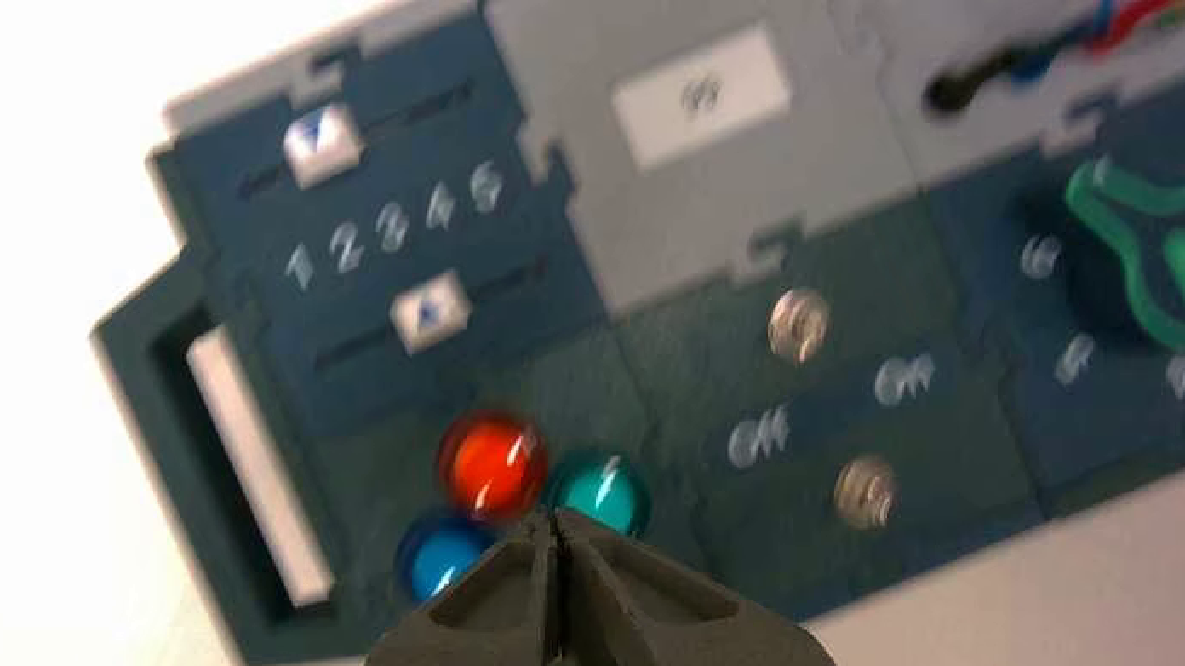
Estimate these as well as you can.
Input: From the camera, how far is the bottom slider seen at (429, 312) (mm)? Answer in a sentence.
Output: The bottom slider seen at (429, 312) lies at roughly 213 mm from the camera.
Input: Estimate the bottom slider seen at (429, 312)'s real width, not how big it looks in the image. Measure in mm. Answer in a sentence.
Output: A gripper closing on the bottom slider seen at (429, 312) needs an opening of about 22 mm.
